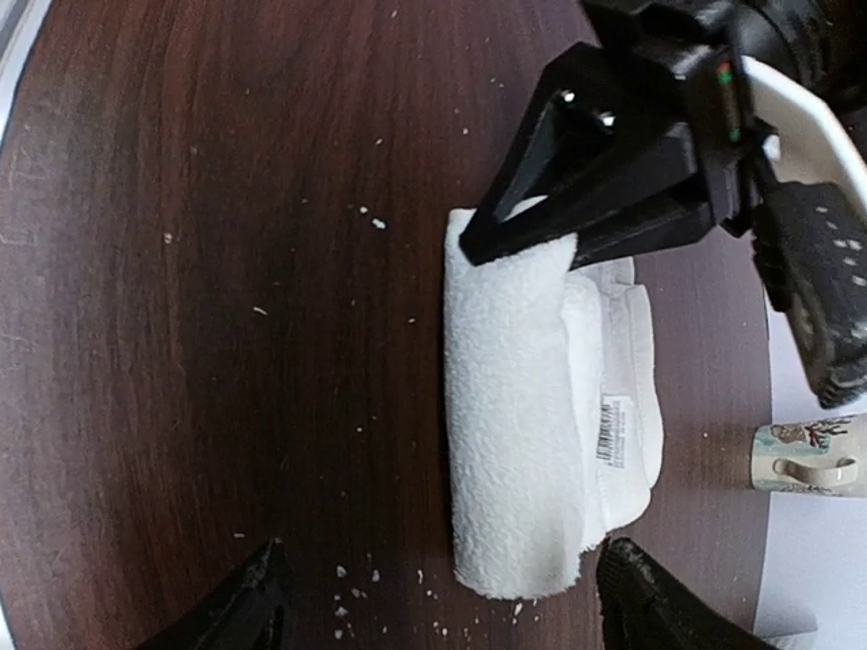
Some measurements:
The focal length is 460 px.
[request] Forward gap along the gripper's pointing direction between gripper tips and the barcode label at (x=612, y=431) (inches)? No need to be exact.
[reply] The barcode label at (x=612, y=431) is 4 inches ahead.
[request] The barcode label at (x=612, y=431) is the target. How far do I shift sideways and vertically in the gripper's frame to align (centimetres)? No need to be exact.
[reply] Move the gripper 7 centimetres right and 3 centimetres down.
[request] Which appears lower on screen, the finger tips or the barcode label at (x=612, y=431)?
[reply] In the camera image, the finger tips appear lower than the barcode label at (x=612, y=431).
